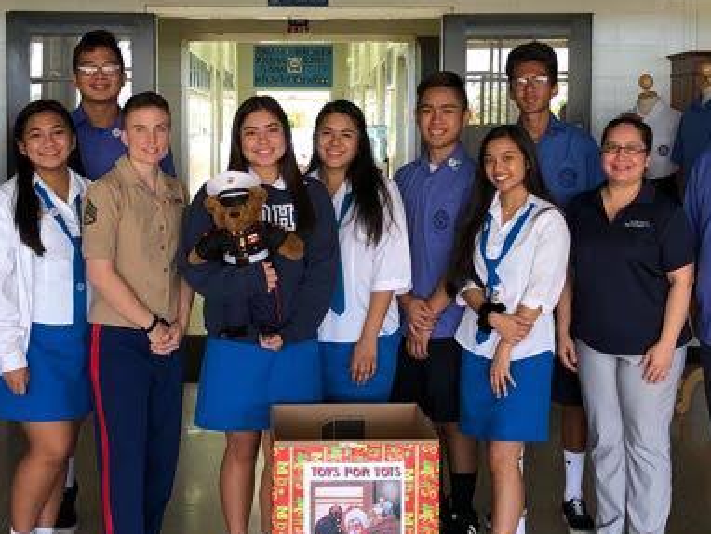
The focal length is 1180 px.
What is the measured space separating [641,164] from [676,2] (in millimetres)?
4316

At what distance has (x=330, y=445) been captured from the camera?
3234 mm

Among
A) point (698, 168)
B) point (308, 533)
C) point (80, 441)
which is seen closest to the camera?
point (308, 533)

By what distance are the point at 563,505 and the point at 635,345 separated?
103cm

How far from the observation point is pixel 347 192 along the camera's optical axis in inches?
148

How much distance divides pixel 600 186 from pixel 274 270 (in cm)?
120

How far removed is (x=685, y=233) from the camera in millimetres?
3712

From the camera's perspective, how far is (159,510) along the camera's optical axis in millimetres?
3792

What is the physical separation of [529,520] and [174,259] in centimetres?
190

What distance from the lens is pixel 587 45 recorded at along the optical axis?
7659mm

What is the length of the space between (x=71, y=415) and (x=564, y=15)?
16.5ft

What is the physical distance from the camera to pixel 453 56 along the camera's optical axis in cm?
762

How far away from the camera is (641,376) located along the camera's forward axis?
12.6ft

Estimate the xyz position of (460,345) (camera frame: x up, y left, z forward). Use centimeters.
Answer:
(-25, -34, 393)

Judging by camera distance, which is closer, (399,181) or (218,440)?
(399,181)

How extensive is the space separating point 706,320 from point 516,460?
74 centimetres

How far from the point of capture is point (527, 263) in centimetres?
368

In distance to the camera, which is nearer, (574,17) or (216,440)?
(216,440)

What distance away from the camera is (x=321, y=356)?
3.78 m

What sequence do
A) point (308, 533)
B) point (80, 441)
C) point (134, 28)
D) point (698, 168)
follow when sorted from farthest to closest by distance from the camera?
point (134, 28), point (80, 441), point (698, 168), point (308, 533)

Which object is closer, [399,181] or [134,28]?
[399,181]

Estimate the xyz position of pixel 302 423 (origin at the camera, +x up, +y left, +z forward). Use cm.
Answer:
(-47, 16, 359)

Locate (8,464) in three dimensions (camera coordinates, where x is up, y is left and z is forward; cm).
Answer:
(-89, 156, 532)
